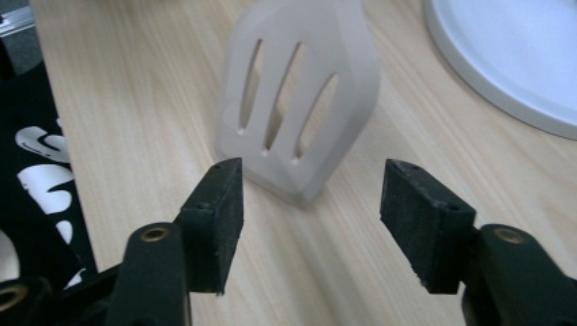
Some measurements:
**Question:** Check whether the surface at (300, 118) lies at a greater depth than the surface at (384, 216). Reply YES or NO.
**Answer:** YES

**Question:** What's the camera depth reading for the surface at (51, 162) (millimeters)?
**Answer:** 204mm

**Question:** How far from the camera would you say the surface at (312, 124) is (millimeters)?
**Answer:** 187mm

